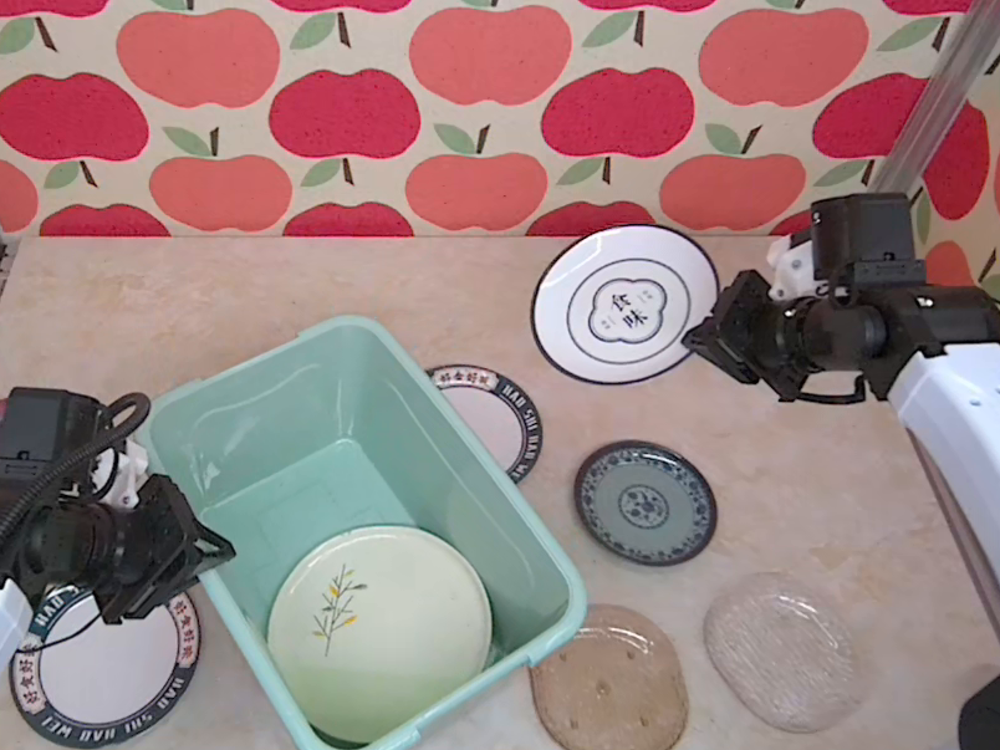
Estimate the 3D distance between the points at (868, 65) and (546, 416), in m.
0.56
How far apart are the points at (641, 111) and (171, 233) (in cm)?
64.1
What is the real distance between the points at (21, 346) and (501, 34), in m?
0.69
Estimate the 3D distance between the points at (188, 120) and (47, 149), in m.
0.18
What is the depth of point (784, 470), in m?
1.03
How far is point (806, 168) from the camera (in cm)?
118.0
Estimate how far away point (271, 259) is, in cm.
122.9
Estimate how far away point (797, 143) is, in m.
1.15
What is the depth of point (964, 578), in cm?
94.6
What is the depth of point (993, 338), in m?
0.55
